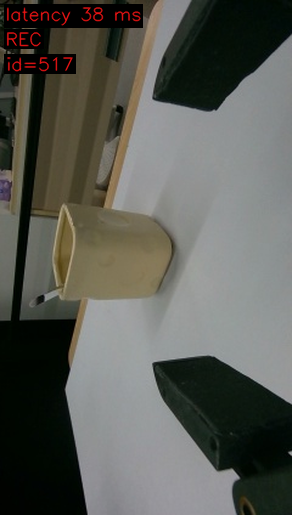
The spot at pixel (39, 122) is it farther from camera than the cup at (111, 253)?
yep
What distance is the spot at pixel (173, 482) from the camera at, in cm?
27
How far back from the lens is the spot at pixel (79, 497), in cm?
96
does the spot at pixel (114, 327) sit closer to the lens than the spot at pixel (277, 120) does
nope
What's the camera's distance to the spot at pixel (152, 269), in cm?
28
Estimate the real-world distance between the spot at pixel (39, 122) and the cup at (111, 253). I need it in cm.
93
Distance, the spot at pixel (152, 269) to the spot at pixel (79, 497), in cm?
113
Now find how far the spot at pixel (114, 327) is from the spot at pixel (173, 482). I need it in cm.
21
